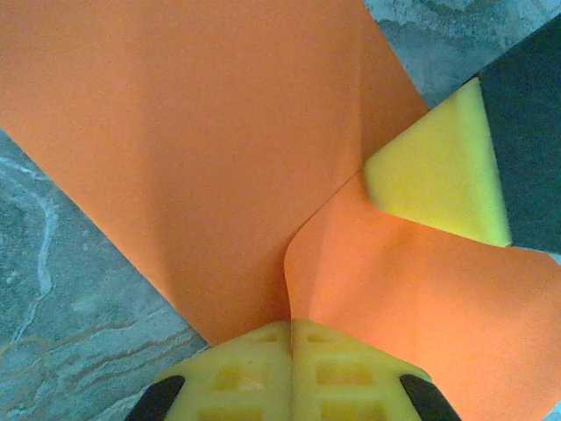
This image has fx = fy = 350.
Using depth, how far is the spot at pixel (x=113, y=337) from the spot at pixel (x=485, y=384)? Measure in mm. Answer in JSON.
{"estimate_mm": 125}
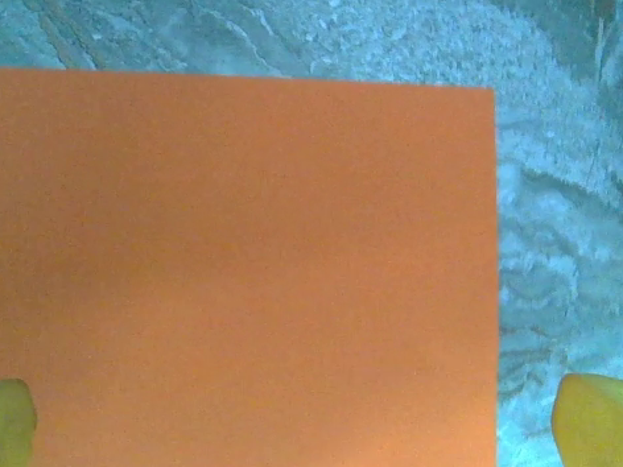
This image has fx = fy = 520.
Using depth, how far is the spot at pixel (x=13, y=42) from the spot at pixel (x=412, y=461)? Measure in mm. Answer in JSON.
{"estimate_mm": 170}
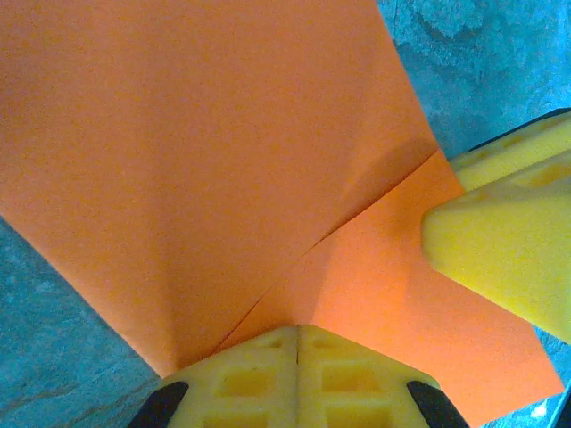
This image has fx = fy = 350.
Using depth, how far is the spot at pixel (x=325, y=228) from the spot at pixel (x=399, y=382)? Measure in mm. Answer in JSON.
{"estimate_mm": 43}
